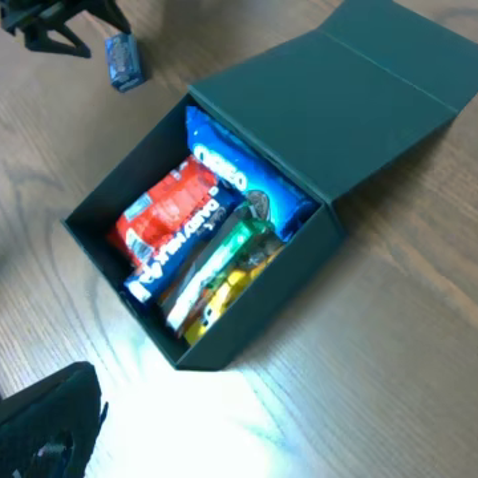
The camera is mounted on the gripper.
As a diptych made by cutting this image in two, which panel omits the part of the box at column 331, row 101, right or left?
A. right B. left
=> B.
Trimming one side off the image so that the part of the box at column 331, row 101 is cut out, which side goes, the left or right?
A. left B. right
=> B.
